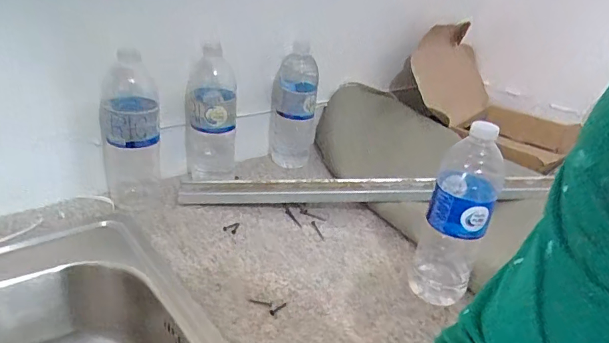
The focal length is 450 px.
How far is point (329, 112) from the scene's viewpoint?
39.08 inches

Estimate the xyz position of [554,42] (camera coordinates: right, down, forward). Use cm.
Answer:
(67.7, -35.0, 120.8)

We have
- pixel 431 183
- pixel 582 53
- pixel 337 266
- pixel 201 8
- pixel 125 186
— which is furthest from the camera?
pixel 582 53

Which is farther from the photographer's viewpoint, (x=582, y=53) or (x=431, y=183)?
(x=582, y=53)

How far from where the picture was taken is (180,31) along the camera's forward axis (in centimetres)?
59.4

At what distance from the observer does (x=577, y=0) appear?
1.199 metres

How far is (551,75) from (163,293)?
3.751 ft

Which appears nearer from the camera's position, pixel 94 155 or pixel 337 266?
pixel 337 266

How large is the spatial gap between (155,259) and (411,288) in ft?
1.206

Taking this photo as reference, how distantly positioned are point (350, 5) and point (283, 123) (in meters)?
0.338

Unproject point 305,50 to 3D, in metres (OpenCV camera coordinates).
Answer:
(0.002, -0.221, 0.820)

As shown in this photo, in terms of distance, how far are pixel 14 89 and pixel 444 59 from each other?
888 millimetres

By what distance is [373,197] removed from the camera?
783 mm

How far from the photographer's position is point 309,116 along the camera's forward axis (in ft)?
2.923

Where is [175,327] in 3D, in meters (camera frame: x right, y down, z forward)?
(-0.156, 0.189, 0.543)

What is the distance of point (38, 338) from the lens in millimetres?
615

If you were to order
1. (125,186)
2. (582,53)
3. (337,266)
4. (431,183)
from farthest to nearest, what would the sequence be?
(582,53) → (431,183) → (125,186) → (337,266)

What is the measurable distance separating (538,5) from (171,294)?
1180mm

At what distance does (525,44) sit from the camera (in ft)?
3.963

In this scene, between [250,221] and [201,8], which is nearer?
[201,8]

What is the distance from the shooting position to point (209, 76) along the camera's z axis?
2.786 ft

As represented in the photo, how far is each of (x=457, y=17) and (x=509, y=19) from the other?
0.459ft

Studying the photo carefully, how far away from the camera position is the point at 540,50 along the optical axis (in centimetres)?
121.1
